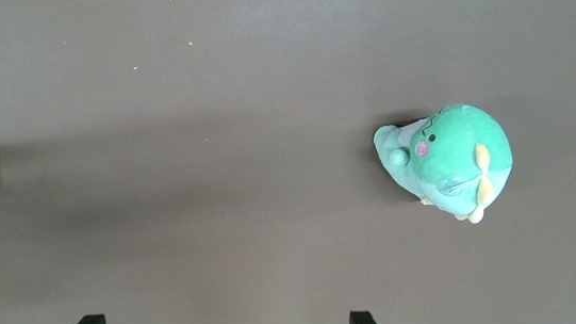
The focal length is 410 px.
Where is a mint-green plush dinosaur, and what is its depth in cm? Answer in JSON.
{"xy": [450, 158], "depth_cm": 43.5}
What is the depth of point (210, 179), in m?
0.612
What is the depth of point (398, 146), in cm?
52.7
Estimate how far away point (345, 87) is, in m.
0.581
